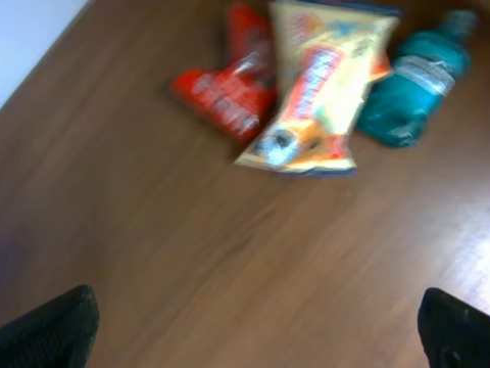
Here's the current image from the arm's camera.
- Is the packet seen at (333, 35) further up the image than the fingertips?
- Yes
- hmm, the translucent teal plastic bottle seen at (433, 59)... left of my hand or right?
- Right
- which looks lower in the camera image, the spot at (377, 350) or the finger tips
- The spot at (377, 350)
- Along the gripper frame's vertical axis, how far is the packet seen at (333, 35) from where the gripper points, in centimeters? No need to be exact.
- Up 7 cm
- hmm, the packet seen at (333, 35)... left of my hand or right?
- Right
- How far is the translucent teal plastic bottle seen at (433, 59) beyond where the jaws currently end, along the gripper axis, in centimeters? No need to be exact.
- About 34 cm
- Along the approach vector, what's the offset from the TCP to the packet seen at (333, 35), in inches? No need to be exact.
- About 13 in
